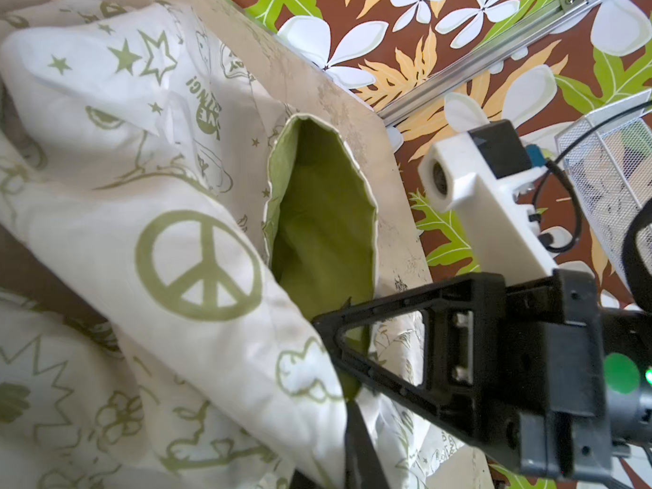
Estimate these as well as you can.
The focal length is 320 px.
Is point (x=494, y=137) further back in the scene than point (x=296, y=376)?
=> yes
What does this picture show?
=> A black robotic gripper is at a white fabric item with green doodle prints and a green lining, with a brown floral-patterned surface behind it.
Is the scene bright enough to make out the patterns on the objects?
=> Yes, the lighting is bright enough to see the patterns clearly.
Depth of point (x=611, y=67) from the viewer? I need it in cm. Answer in a sentence.
=> Seen from the camera, point (x=611, y=67) lies at a depth of 50.3 cm.
Work out which of point (x=594, y=246) and the point seen at (x=105, y=108) is closer to the camera. Answer in a sentence.
=> Of point (x=594, y=246) and the point seen at (x=105, y=108), the shallower in depth is the point seen at (x=105, y=108).
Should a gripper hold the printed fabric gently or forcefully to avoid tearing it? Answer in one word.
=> Gently
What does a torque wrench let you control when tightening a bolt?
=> The amount of torque applied
